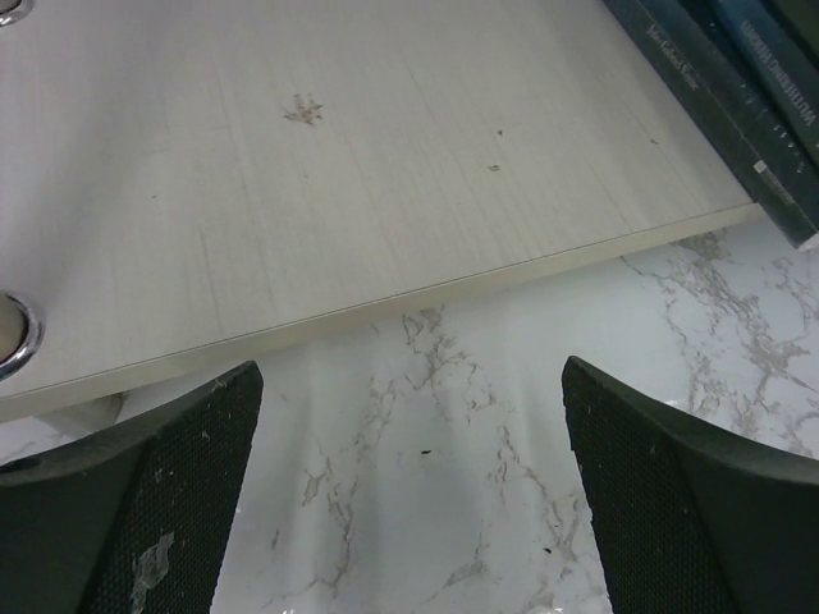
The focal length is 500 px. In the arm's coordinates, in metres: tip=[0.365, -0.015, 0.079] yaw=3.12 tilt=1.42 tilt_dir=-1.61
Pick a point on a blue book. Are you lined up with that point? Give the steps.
Blue book: pixel (788, 73)
Spot straight below the gripper: (399, 438)
Offset right in the picture ≈ 0.131 m
Offset up in the picture ≈ 0.100 m
Picture right, in the arm's axes = (cos(yaw), sin(yaw)) = (cos(3.12), sin(3.12)) = (-1.000, 0.022)
Picture up, in the arm's axes = (-sin(yaw), cos(yaw)) = (-0.022, -1.000)
Move = offset right × picture right + offset up × picture up = 0.131 × (-1.000, 0.022) + 0.100 × (-0.022, -1.000) = (-0.133, -0.097) m
Goal = tip + move = (0.365, -0.015) + (-0.133, -0.097) = (0.232, -0.112) m
Distance to move = √((-0.133)² + (-0.097)²) = 0.165 m
Lined up (within 0.02 m)? 0.165 ≥ 0.02, so no
